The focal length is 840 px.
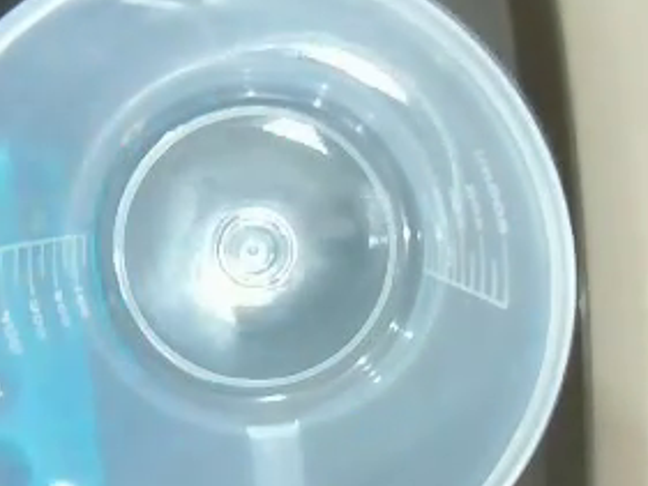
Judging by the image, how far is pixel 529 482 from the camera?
35.9 cm

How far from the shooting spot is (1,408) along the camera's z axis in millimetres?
124

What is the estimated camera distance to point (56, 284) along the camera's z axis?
149mm

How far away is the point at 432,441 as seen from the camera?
0.454ft

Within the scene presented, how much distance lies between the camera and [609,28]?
354mm

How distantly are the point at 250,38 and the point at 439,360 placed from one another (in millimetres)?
67

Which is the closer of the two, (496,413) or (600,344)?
(496,413)

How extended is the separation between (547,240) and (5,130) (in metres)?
0.078

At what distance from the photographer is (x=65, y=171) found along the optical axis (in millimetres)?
140

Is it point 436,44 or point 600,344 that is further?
point 600,344

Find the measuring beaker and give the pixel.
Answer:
(238,256)

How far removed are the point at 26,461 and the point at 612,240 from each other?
293 mm

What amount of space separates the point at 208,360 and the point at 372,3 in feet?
0.324

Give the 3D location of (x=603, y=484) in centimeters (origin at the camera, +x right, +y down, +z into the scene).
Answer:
(12.9, 10.5, 35.6)

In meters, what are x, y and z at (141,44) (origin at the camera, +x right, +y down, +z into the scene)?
(-0.028, -0.031, 0.127)

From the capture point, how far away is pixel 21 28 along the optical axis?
10.5 centimetres

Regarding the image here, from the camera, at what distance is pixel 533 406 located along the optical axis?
0.113m
